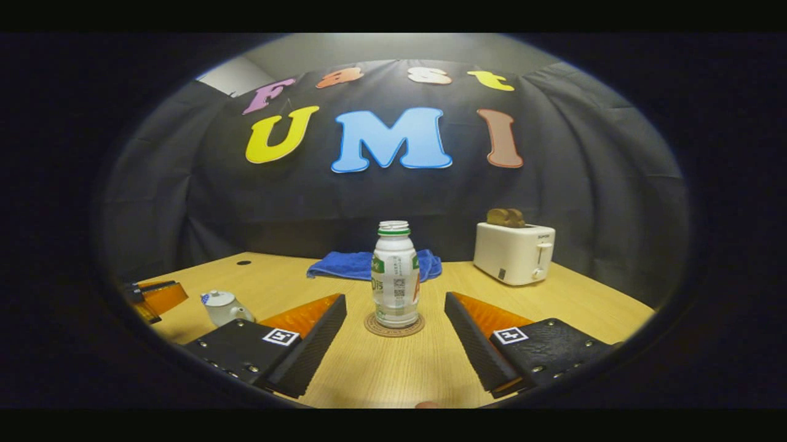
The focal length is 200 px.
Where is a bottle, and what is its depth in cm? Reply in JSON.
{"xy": [395, 258], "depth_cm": 22.7}
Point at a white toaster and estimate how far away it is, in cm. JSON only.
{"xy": [514, 249], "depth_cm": 35.1}
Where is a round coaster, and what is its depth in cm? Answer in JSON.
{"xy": [381, 330], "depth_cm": 24.1}
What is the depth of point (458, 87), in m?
0.52
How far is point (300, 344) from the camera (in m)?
0.07
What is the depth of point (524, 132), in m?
0.52
